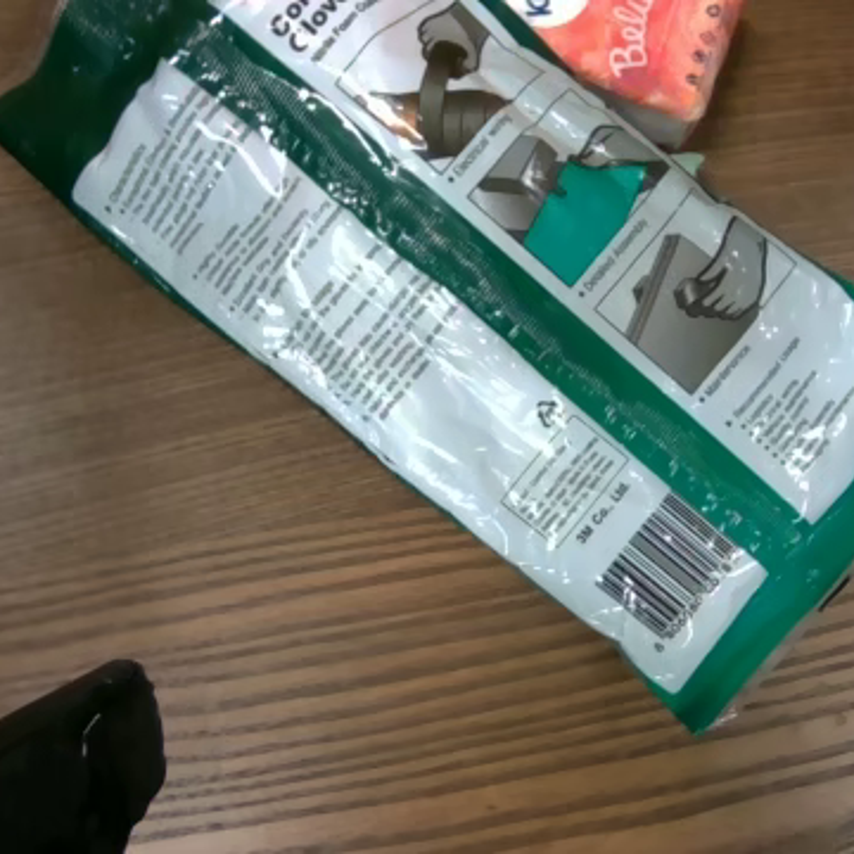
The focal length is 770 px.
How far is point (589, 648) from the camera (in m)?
0.260
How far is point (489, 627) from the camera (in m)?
0.256
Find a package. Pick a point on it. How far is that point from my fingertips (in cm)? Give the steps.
Where the fingertips would meet: at (524, 701), depth: about 9.5 cm
Package: at (648, 399), depth: about 22.5 cm
Forward = object depth - fingertip depth = 22.5 - 9.5 = 13.0 cm
Right of the fingertips: about 3.5 cm
Down from the fingertips: about -4.2 cm
Distance = sqrt(forward^2 + right^2 + down^2) = sqrt(13.0^2 + 3.5^2 + (-4.2)^2) = 14.1 cm
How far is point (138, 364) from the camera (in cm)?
24.5
